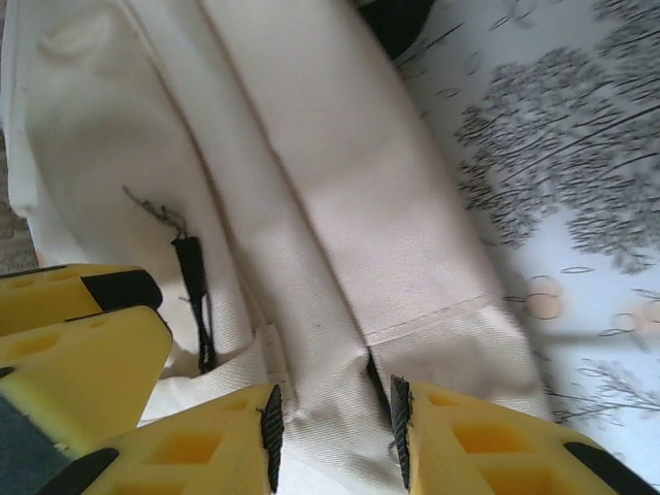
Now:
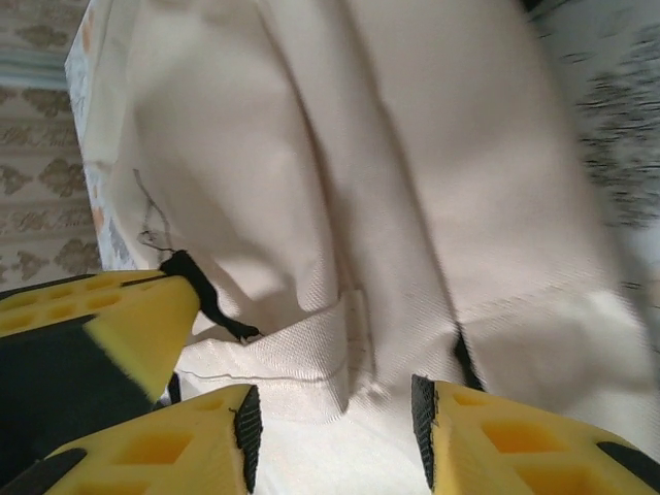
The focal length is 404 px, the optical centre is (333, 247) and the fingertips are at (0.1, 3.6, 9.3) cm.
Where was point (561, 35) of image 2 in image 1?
[434, 73]
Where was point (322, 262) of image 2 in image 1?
[231, 302]
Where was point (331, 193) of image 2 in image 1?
[234, 237]
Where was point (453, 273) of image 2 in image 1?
[357, 301]
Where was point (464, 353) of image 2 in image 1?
[375, 374]
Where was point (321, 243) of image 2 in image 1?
[228, 285]
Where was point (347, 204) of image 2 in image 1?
[250, 247]
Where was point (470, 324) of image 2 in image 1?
[378, 346]
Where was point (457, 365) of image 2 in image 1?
[370, 386]
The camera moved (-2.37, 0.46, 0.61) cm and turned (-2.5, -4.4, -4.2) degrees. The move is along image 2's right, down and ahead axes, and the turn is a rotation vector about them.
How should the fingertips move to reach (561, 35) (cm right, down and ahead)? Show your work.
Same point in image 1: (434, 73)
Lens distortion: small
Without the rotation = (434, 73) rotated by (2.5, 4.4, 4.2) degrees = (484, 57)
Parallax in x = 484 − 561 = -77 px
Pixels from centre = 484 − 333 = 151 px
Depth = (focal length × move right − pixels from centre × move ahead) ÷ parallax = (404 × (-2.37) − 151 × 0.61) ÷ (-77) = (-957.48 − 92.11) ÷ (-77) = -1049.59 ÷ (-77) = 13.6 cm
Right of the camera = (x − centre x) × depth ÷ focal length = (561 − 333) × 13.6 ÷ 404 = 7.7 cm
Down from the camera = (y − centre y) × depth ÷ focal length = (35 − 247) × 13.6 ÷ 404 = -7.1 cm
Offset = (right, down, depth) − fingertips = (7.7, -7.1, 13.6) − (0.1, 3.6, 9.3) = (7.6, -10.7, 4.3) cm
Between the fingers? no
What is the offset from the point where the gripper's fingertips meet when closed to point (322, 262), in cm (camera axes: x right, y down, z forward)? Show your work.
Same point in image 1: (231, 302)
Lens distortion: small
Without the rotation = (231, 302) rotated by (2.5, 4.4, 4.2) degrees = (261, 277)
Parallax in x = 261 − 322 = -61 px
Pixels from centre = 261 − 333 = -72 px
Depth = (focal length × move right − pixels from centre × move ahead) ÷ parallax = (404 × (-2.37) − (-72) × 0.61) ÷ (-61) = (-957.48 − (-43.92)) ÷ (-61) = -913.56 ÷ (-61) = 15.0 cm
Right of the camera = (x − centre x) × depth ÷ focal length = (322 − 333) × 15.0 ÷ 404 = -0.4 cm
Down from the camera = (y − centre y) × depth ÷ focal length = (262 − 247) × 15.0 ÷ 404 = 0.6 cm
Offset = (right, down, depth) − fingertips = (-0.4, 0.6, 15.0) − (0.1, 3.6, 9.3) = (-0.5, -3.0, 5.7) cm
Between the fingers? no
